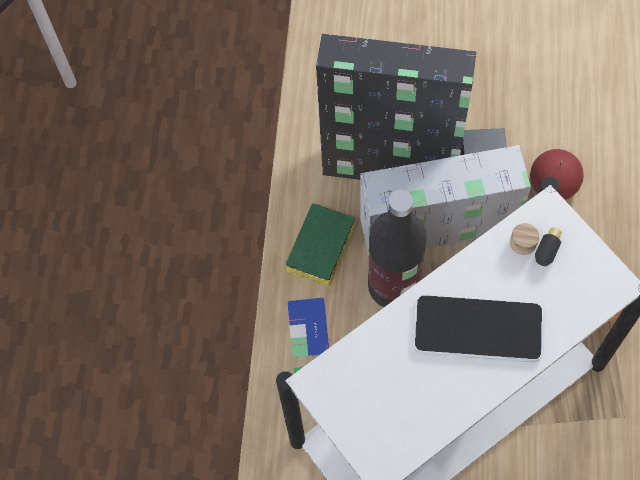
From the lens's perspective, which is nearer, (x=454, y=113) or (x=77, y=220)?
(x=454, y=113)

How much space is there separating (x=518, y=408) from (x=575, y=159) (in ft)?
1.236

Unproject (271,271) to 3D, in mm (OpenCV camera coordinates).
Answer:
(-72, 47, 1758)

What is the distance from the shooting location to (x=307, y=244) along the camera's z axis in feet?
5.703

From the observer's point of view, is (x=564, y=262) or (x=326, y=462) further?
(x=326, y=462)

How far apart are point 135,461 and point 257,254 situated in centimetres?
53.3

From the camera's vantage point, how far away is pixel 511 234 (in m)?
1.409

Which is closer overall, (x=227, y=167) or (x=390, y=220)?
(x=390, y=220)

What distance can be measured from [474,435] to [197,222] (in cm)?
123.7

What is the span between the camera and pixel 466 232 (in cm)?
173.4

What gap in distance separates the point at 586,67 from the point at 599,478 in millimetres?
649

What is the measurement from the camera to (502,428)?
1645 millimetres

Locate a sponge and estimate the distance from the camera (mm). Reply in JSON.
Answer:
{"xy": [320, 244], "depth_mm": 1738}

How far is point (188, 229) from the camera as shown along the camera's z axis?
2.727 meters

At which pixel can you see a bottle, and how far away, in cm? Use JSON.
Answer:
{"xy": [395, 250], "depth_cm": 154.2}

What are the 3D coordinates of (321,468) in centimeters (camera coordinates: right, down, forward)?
(0.2, 31.4, 163.1)

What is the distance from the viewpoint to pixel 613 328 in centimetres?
153.4

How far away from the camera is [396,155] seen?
1.715m

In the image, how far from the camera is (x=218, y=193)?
275.9 cm
